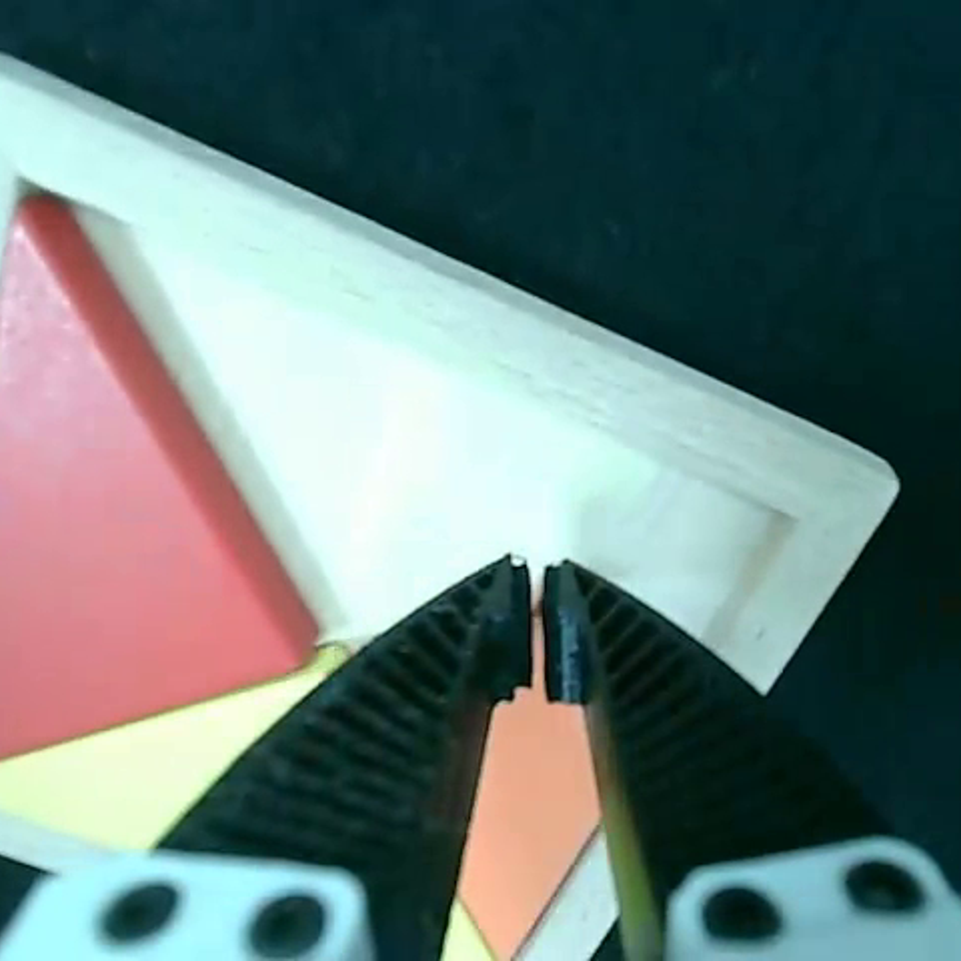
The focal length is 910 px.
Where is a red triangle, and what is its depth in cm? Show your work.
Pixel: (107, 483)
Endpoints: (8, 243), (146, 714)
Size in the image = √((146 − 8)² + (714 − 243)²) = 491 px
True size ≈ 7.5 cm
Distance = focal length × true size ÷ size in the image = 910 × 7.5 ÷ 491 = 13.9 cm
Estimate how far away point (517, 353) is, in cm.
12.2
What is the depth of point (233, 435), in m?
0.132
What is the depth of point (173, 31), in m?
0.107
